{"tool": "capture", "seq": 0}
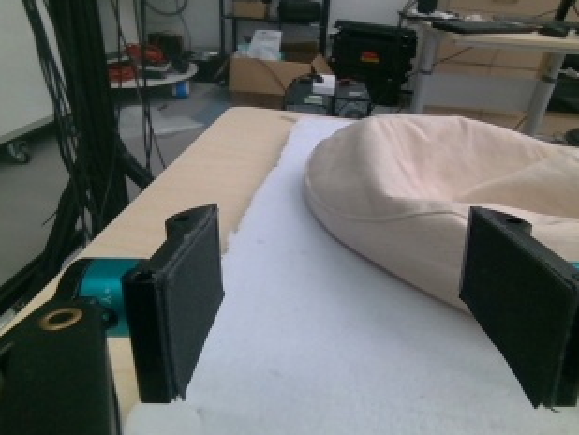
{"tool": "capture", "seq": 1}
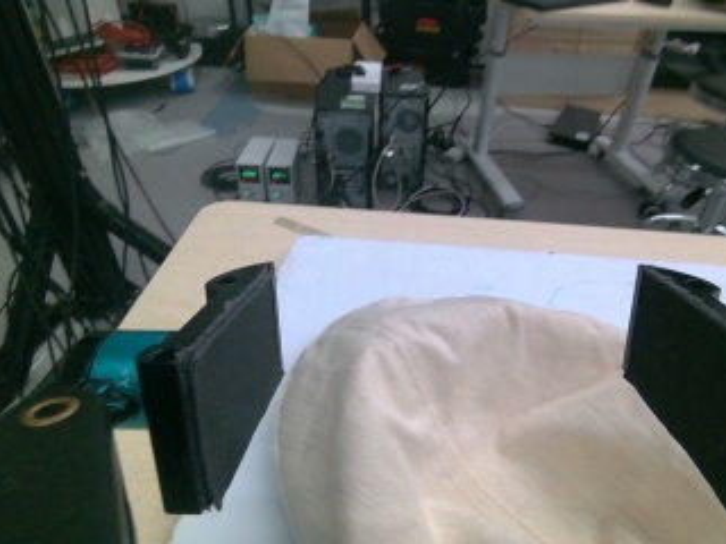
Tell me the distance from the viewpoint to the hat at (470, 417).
22.7 cm
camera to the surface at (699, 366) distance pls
7.6 cm
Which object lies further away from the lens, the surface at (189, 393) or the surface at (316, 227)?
the surface at (316, 227)
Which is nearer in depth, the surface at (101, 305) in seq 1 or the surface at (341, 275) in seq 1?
the surface at (341, 275) in seq 1
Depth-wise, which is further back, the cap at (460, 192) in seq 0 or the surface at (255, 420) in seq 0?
the cap at (460, 192) in seq 0
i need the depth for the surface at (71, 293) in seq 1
101.9 cm
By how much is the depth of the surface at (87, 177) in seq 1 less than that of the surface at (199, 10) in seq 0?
175.0 cm
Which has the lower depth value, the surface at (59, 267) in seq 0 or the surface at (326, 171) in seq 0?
the surface at (326, 171) in seq 0
